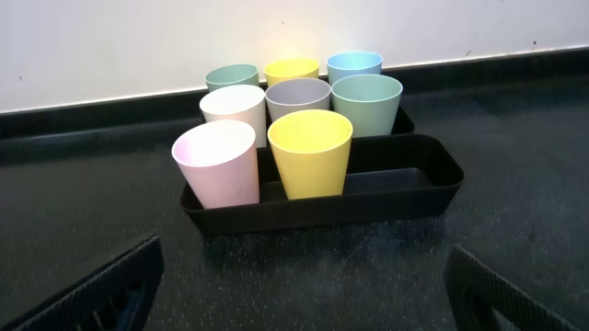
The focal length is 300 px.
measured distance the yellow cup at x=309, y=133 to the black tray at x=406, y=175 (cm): 12.4
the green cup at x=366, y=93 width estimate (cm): 6.8
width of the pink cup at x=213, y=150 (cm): 6.4
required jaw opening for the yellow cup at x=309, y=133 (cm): 6.4
